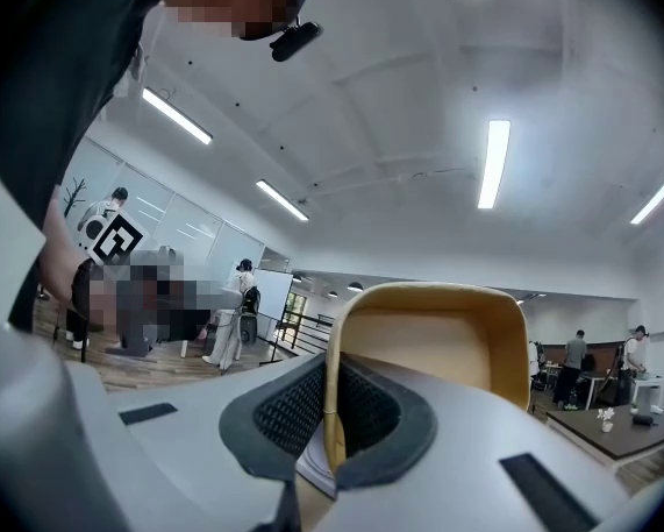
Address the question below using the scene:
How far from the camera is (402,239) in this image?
3.583 m

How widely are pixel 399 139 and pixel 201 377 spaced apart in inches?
170.38

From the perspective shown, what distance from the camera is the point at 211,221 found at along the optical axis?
3.196 metres

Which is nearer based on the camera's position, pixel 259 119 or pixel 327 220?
pixel 259 119

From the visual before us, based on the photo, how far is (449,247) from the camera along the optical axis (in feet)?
9.919

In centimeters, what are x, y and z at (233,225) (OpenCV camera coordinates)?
(-217.4, -90.4, 356.3)

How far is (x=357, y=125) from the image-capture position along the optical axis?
2245 millimetres

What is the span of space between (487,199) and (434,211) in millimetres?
1825

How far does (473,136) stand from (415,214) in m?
2.009

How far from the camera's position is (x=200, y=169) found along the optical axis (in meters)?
2.881

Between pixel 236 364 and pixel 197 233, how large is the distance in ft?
8.432

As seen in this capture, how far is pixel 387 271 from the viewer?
349.8cm

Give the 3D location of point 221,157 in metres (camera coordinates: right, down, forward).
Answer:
(-2.394, -2.354, 3.144)

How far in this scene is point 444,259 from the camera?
300.2cm

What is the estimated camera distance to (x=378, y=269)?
3625 millimetres

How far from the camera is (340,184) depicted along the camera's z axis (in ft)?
11.799

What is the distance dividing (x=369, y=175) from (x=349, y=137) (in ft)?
2.759

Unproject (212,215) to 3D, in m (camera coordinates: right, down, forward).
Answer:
(-2.485, -1.049, 3.212)

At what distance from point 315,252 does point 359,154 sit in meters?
2.636

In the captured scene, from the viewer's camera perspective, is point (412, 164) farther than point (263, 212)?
No
